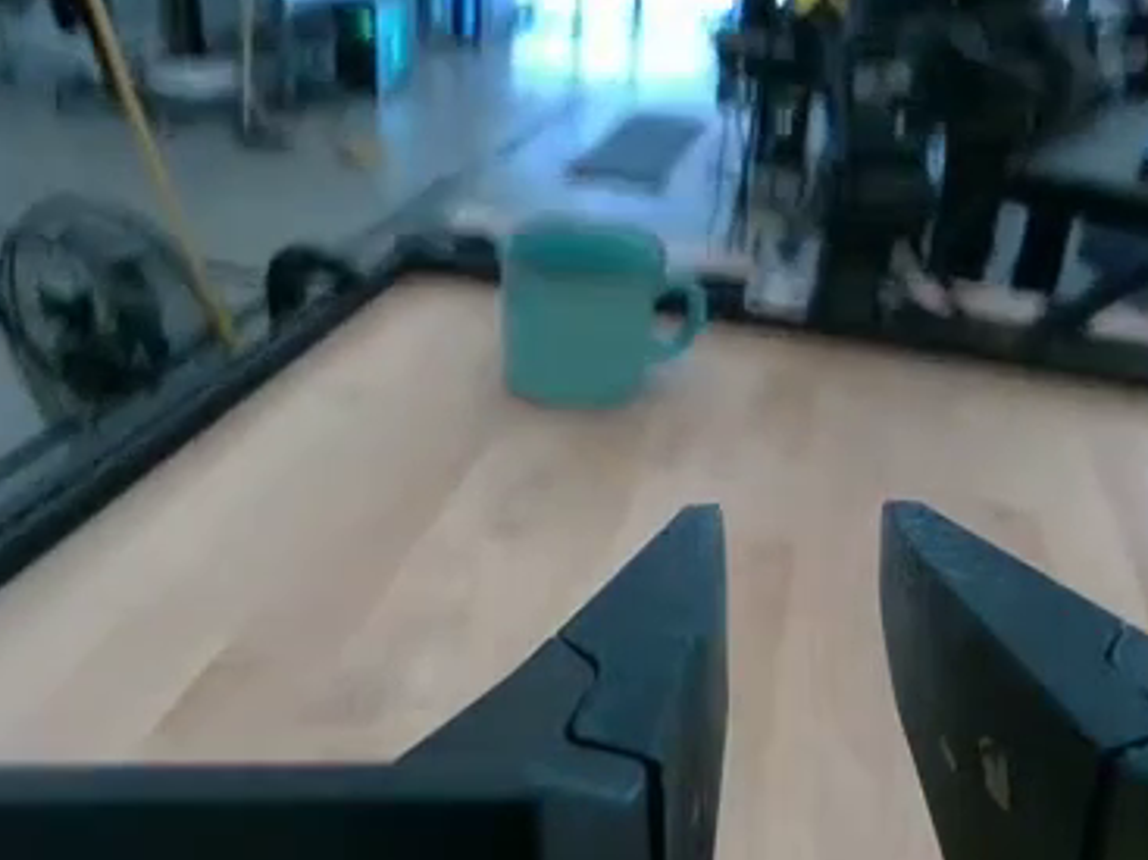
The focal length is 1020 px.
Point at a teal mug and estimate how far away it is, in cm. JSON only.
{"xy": [586, 279], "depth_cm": 62.5}
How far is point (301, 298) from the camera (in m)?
0.784
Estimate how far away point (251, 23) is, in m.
4.524
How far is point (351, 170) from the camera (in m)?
3.951
